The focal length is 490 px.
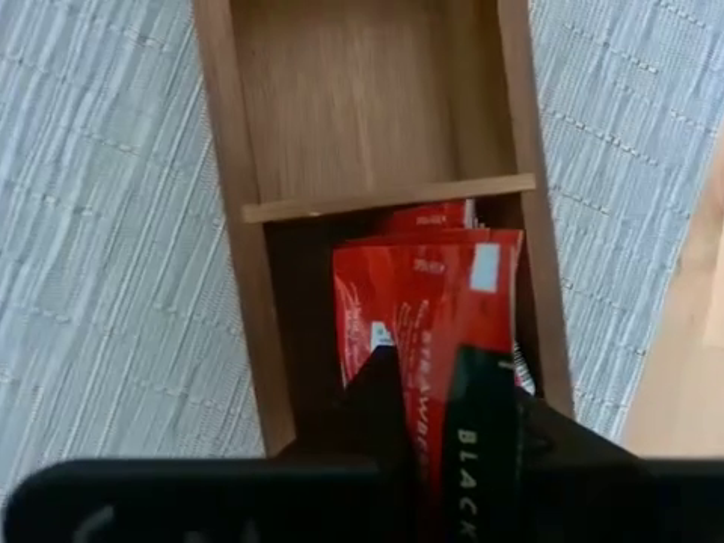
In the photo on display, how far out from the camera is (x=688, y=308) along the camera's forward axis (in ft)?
0.589

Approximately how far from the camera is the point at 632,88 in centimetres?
17.1

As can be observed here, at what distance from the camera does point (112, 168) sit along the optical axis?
0.144 m

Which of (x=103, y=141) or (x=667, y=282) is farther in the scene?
(x=667, y=282)

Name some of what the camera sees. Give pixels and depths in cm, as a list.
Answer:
- red tea sachet [423,308]: 6.8 cm

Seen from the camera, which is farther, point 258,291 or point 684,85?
point 684,85

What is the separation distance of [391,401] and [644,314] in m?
0.144

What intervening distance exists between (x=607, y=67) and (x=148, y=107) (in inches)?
6.05

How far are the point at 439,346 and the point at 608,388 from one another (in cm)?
14.1

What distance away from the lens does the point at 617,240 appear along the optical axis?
0.173m

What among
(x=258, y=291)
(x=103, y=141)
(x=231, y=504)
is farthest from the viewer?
(x=103, y=141)

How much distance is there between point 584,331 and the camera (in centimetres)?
17.2

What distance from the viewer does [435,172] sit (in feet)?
0.516

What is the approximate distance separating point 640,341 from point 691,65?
0.103 meters

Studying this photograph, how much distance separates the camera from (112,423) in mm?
148

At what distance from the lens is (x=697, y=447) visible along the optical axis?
18.3cm

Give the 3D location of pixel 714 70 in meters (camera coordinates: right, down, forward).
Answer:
(0.131, -0.075, 0.176)

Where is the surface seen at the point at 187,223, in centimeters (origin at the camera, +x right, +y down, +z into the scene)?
(-5.3, -1.4, 14.9)
